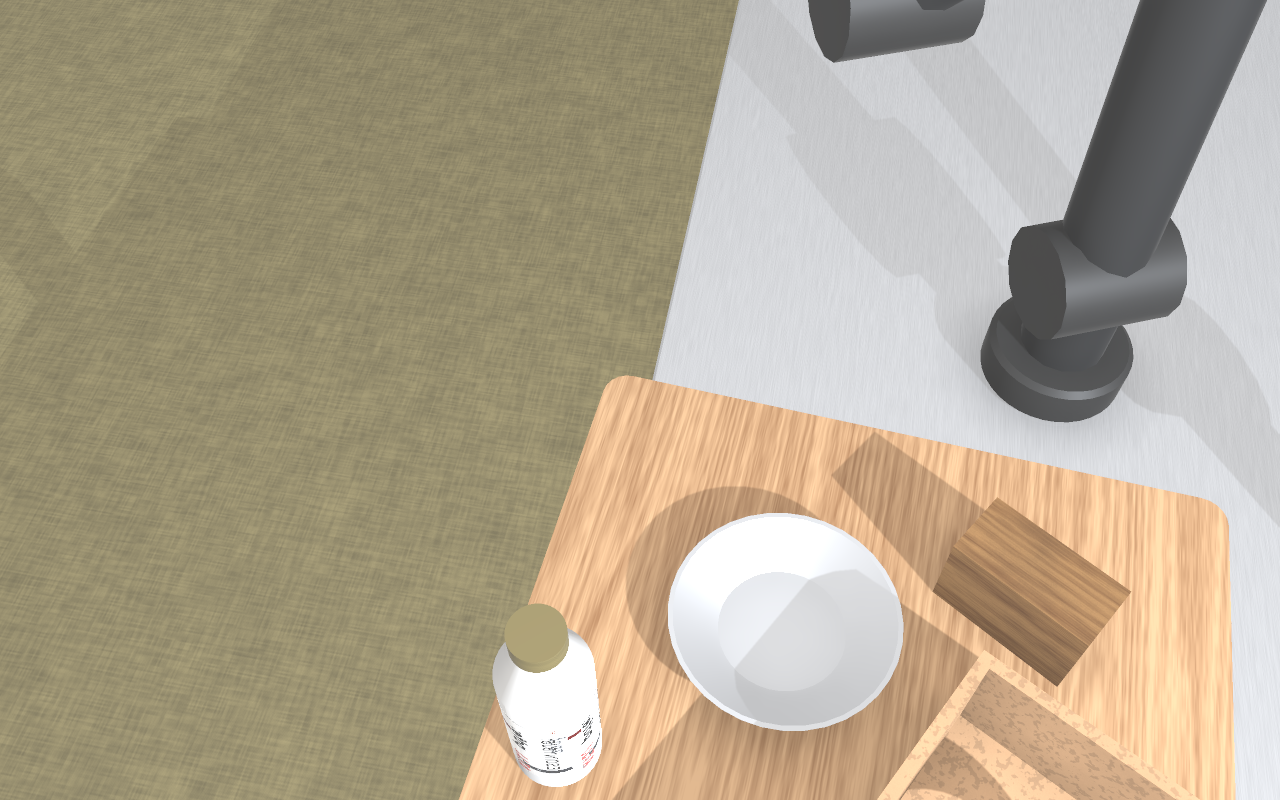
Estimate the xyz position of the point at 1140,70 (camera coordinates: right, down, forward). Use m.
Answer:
(0.265, -0.174, 0.609)

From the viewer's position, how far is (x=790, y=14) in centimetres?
106.5

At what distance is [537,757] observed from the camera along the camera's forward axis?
0.62 metres

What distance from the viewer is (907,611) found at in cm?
72.2

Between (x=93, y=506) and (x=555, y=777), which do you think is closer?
(x=555, y=777)

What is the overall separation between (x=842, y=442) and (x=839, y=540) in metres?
0.09

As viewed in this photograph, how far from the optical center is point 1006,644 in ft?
2.31

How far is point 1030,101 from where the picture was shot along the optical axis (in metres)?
0.99

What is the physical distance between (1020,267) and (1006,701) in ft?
0.94

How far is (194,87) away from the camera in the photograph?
2258mm

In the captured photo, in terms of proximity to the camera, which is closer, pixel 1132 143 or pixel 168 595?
pixel 1132 143

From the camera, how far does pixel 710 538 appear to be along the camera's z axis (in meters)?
0.72

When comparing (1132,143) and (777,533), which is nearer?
(1132,143)

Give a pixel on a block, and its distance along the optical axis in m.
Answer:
[1028, 590], 0.663 m

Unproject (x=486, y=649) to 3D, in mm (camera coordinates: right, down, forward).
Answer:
(-211, 343, 1583)

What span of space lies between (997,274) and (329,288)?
4.416 ft

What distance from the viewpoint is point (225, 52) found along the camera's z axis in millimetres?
2318

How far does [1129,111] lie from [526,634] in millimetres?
426
